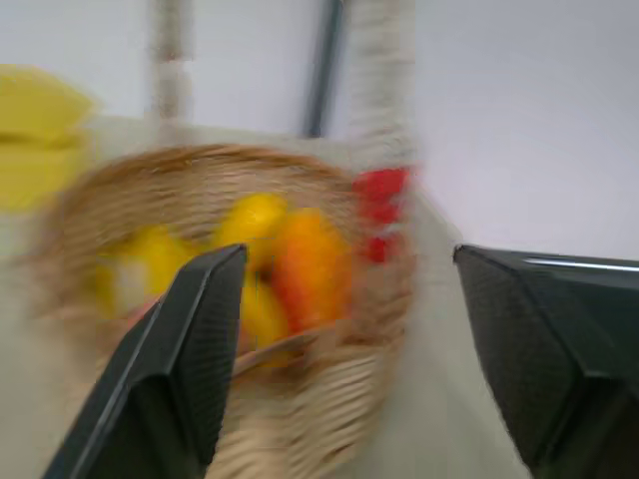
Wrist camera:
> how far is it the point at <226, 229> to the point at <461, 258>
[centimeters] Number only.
19.1
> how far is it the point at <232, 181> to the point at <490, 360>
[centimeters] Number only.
24.4
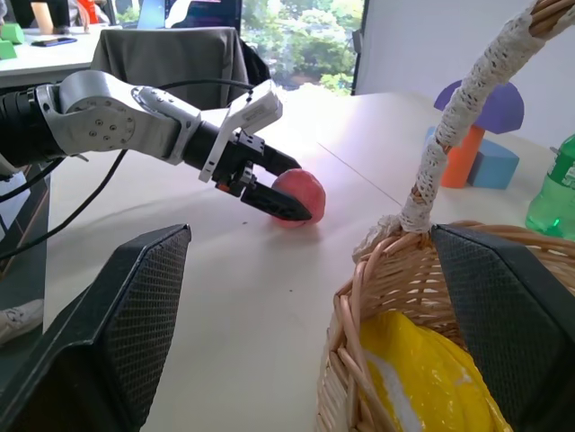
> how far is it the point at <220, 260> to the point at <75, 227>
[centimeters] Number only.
16.1
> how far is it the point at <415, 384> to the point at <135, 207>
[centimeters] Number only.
33.2
